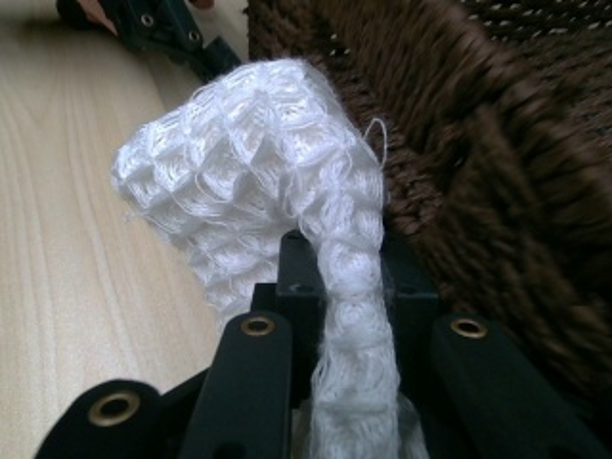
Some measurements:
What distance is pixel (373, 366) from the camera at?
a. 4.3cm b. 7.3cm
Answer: b
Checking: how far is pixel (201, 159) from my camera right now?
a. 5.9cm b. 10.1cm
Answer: b
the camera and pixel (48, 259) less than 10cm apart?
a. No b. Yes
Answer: a
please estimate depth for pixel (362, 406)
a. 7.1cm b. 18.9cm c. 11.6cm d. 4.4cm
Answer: a
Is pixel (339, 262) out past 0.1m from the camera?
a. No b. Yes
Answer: a
